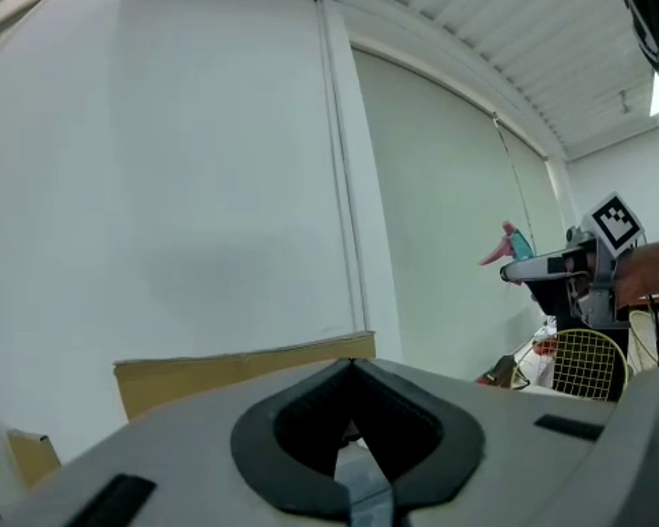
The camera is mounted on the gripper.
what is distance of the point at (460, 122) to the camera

118.2 cm.

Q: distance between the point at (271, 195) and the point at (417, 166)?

78.2 cm.

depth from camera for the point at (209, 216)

44.9 cm.

